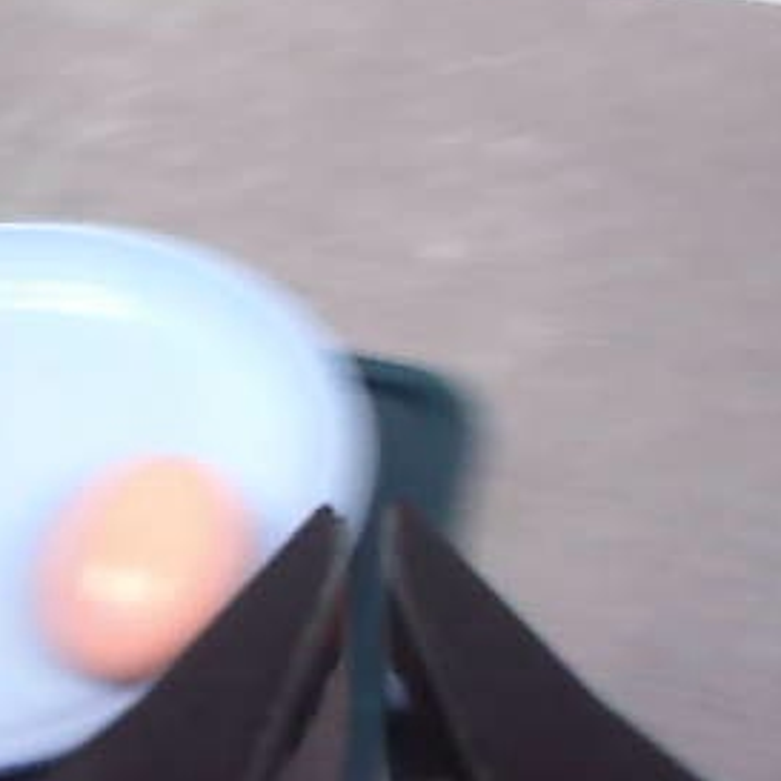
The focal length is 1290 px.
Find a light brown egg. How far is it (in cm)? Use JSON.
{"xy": [153, 547], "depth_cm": 30.0}
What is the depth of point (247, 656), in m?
0.09
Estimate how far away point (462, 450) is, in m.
0.38
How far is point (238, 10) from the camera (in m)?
0.63
